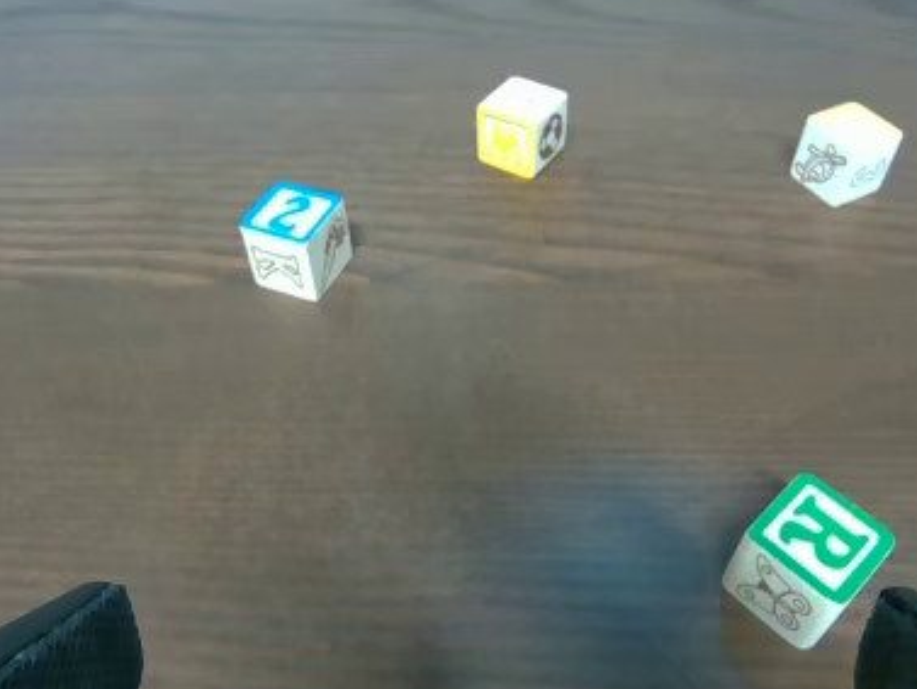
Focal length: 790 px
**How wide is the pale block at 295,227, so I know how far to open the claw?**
0.043 m

